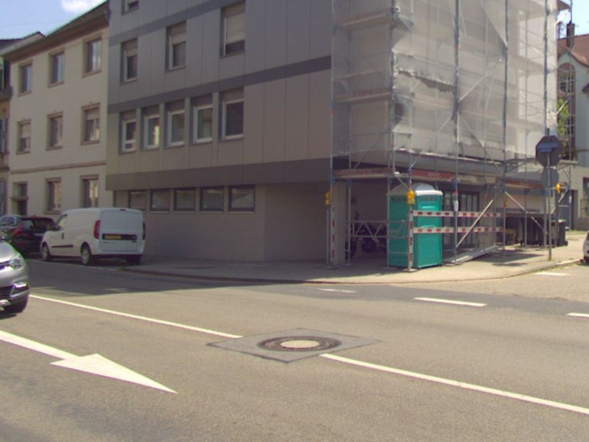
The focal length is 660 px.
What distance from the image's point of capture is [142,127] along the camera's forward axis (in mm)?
26664

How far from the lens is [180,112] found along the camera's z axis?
2484 centimetres

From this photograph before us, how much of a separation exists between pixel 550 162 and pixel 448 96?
12.0 ft

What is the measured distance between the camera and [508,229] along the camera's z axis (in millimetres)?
23979

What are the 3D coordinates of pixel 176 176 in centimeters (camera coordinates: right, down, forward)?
(-409, -156, 2456)

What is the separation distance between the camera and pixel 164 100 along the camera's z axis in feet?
82.7

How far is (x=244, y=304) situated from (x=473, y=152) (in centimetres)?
1170

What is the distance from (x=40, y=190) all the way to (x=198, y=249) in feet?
46.8

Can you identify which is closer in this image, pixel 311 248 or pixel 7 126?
pixel 311 248

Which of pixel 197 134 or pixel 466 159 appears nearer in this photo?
pixel 466 159

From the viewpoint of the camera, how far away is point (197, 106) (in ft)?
78.2

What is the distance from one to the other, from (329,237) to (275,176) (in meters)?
3.20

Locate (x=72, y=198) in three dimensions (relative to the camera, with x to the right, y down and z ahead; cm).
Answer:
(-993, -101, 3220)

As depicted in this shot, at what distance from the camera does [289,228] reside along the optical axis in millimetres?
21390

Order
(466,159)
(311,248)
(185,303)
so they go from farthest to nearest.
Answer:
(311,248) → (466,159) → (185,303)

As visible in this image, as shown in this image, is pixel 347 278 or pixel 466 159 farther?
pixel 466 159

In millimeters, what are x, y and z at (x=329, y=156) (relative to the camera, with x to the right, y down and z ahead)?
(1000, -1753, 18442)

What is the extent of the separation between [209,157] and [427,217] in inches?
340

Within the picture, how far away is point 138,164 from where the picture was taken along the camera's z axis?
2651cm

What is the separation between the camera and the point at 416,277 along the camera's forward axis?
16.0m

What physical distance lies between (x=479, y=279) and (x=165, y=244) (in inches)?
552

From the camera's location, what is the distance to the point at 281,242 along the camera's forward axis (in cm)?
2139

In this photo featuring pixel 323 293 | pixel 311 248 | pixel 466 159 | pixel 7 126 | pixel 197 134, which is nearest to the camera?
pixel 323 293
